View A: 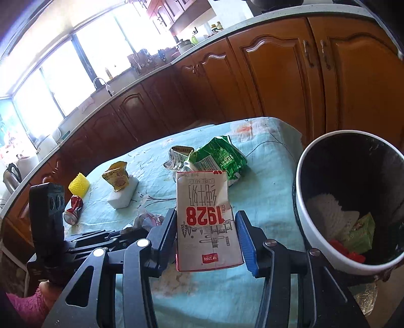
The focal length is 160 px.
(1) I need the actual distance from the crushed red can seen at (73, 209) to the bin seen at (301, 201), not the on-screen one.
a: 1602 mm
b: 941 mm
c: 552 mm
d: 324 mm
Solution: c
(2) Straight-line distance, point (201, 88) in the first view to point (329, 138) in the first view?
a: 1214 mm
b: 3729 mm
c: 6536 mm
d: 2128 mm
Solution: a
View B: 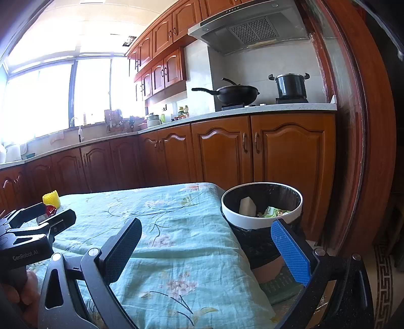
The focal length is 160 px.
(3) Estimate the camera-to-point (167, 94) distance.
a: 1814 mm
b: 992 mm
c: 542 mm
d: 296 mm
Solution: a
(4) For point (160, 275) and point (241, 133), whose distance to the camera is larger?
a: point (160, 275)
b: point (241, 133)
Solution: b
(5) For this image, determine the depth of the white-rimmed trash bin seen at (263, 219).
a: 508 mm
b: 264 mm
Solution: b
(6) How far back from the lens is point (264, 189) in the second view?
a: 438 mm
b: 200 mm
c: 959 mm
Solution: a
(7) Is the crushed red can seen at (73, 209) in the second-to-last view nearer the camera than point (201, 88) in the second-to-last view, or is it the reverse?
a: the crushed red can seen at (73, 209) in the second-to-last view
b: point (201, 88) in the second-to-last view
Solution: a
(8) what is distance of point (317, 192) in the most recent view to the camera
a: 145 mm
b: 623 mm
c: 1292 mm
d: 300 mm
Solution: b
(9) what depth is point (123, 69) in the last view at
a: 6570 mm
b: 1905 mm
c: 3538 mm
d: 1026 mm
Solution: b
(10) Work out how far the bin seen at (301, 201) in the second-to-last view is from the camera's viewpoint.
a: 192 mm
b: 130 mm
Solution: b
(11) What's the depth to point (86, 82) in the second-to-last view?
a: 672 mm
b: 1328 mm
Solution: b
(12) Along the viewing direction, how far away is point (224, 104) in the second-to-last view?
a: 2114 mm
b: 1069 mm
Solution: b
